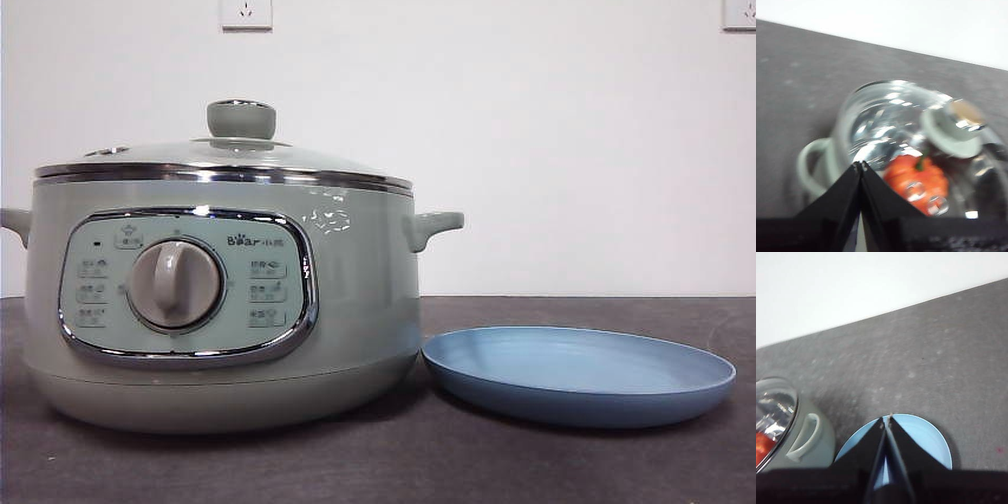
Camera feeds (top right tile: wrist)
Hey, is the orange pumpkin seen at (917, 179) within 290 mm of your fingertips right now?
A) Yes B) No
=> A)
